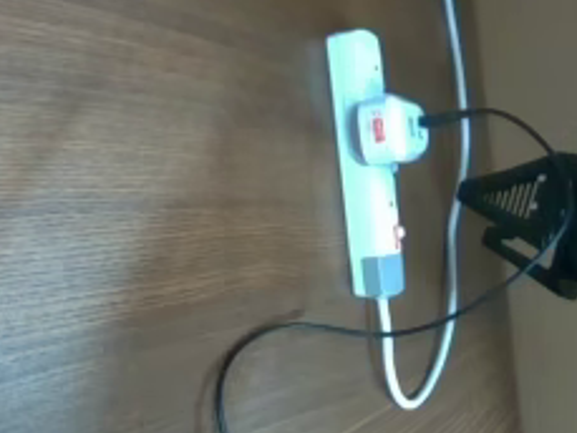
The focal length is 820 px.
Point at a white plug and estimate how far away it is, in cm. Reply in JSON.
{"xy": [391, 134], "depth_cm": 58.8}
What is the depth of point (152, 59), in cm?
43.7
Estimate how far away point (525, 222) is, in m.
0.550
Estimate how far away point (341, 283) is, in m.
0.610
